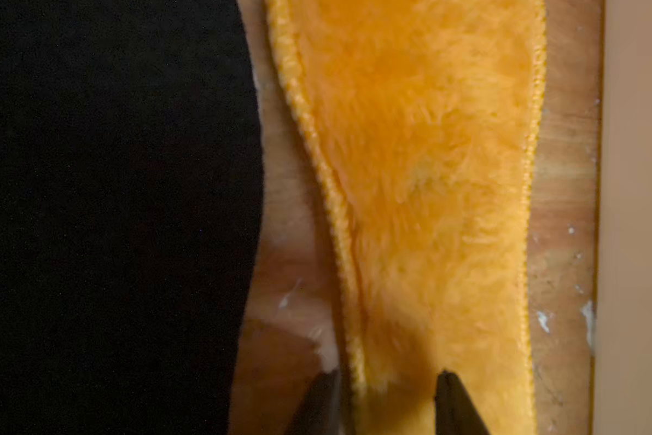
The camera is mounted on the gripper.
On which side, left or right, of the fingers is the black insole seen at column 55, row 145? left
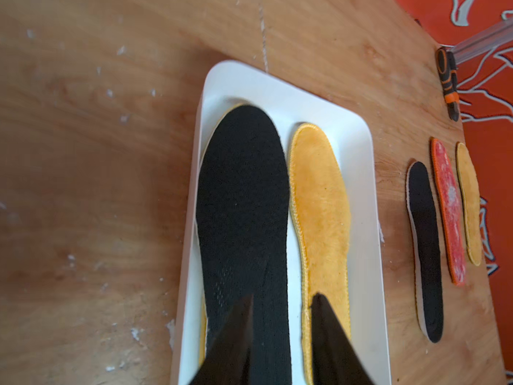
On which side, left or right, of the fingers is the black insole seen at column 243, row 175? left
